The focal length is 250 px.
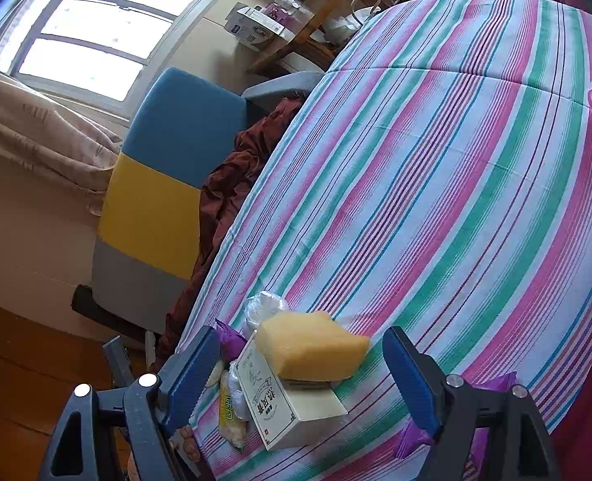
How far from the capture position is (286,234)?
31.4cm

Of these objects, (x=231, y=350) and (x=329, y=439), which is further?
(x=231, y=350)

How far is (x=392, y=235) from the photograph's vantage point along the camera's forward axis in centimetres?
19.6

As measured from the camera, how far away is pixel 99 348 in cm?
121.0

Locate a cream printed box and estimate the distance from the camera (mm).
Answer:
[281, 403], 154 mm

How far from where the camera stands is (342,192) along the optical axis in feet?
0.85

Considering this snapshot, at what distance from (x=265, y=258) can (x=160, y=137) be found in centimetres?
77.2

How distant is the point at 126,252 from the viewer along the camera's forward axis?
90.9 cm

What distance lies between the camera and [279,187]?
14.33 inches

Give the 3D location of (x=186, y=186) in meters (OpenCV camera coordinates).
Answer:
(-0.413, -0.208, 0.878)

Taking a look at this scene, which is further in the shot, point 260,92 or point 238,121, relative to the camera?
point 238,121

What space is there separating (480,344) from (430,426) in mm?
93

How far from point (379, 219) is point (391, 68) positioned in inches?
8.73

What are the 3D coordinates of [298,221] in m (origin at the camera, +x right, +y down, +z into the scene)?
(0.003, -0.023, 0.303)

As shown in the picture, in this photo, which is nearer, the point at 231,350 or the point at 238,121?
the point at 231,350

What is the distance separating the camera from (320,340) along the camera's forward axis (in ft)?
0.52

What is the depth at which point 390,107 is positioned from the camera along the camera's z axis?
24.0 cm

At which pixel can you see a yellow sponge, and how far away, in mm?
(312, 350), 150 mm

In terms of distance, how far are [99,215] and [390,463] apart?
1360mm
